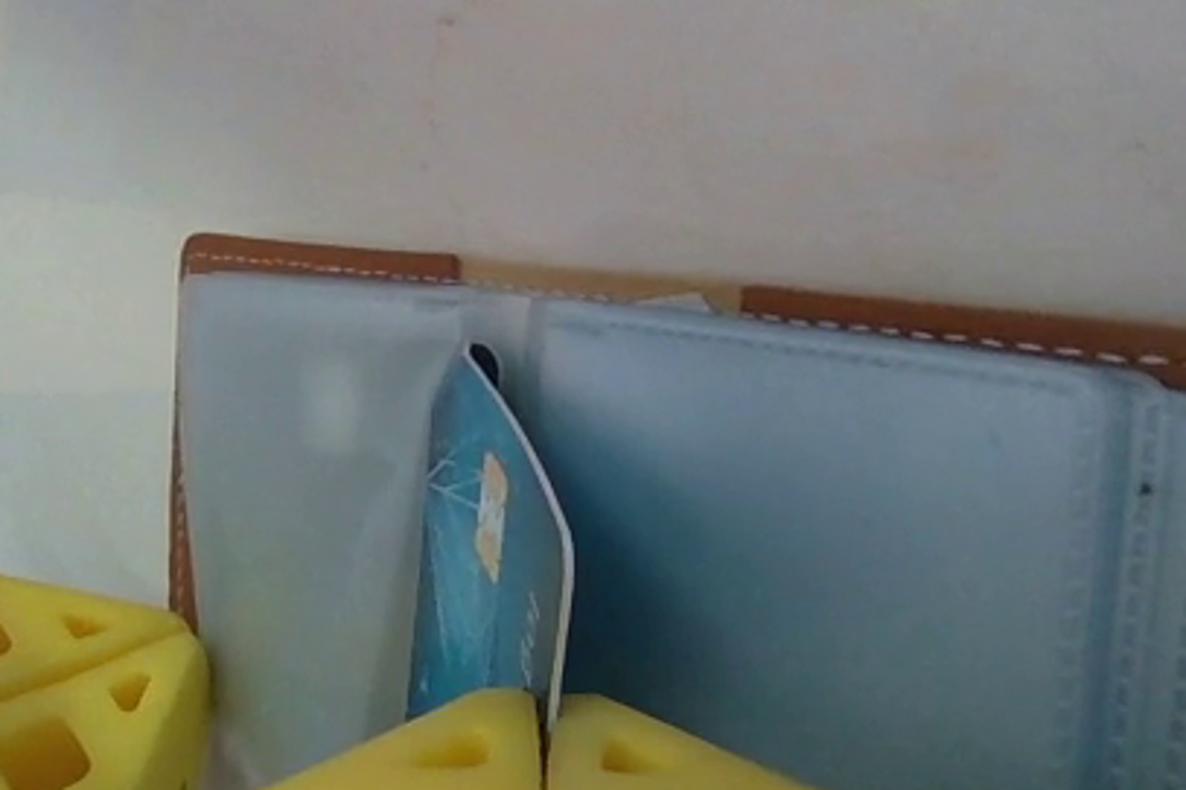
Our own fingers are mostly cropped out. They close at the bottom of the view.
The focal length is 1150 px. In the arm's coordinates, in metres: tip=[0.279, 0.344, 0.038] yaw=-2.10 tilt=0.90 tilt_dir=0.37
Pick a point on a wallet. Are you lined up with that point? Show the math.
Wallet: pixel (925, 555)
Going straight down, the gripper lands at: (692, 708)
Gap right in the image ~ 0.023 m
Gap up in the image ~ 0.017 m
Image right, in the arm's axes = (cos(yaw), sin(yaw)) = (cos(-2.10), sin(-2.10)) = (-0.505, -0.863)
Image up, in the arm's axes = (-sin(yaw), cos(yaw)) = (0.863, -0.505)
Move = gap right * image right + gap up * image up = 0.023 * (-0.505, -0.863) + 0.017 * (0.863, -0.505) = (0.003, -0.028) m
New position = tip + move = (0.279, 0.344) + (0.003, -0.028) = (0.282, 0.316) m
Distance to move = sqrt(0.003**2 + (-0.028)**2) = 0.028 m
Lined up (within 0.02 m)? 0.028 >= 0.02, so no
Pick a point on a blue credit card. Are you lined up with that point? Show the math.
Blue credit card: pixel (496, 540)
Going straight down, the gripper lands at: (692, 708)
Gap right in the image ~ -0.018 m
Gap up in the image ~ 0.015 m
Image right, in the arm's axes = (cos(yaw), sin(yaw)) = (cos(-2.10), sin(-2.10)) = (-0.505, -0.863)
Image up, in the arm's axes = (-sin(yaw), cos(yaw)) = (0.863, -0.505)
Move = gap right * image right + gap up * image up = -0.018 * (-0.505, -0.863) + 0.015 * (0.863, -0.505) = (0.022, 0.008) m
New position = tip + move = (0.279, 0.344) + (0.022, 0.008) = (0.301, 0.352) m
Distance to move = sqrt(0.022**2 + 0.008**2) = 0.023 m
Lined up (within 0.02 m)? 0.023 >= 0.02, so no
